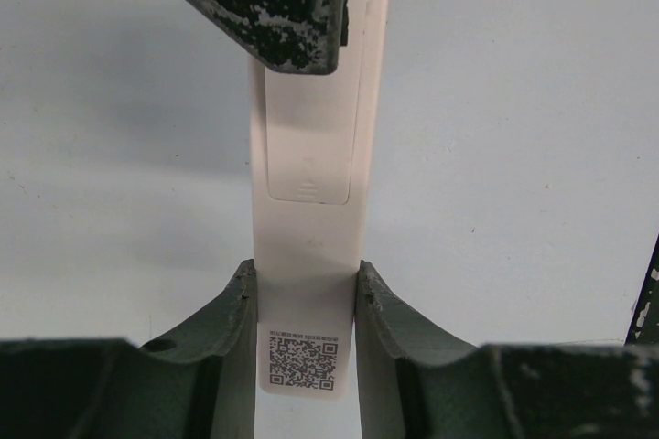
Q: Need depth of the QR label at x=302, y=354 from the camera.
A: 145 mm
Q: How wide does the hand have to open to take the QR label at x=302, y=354?
A: 25 mm
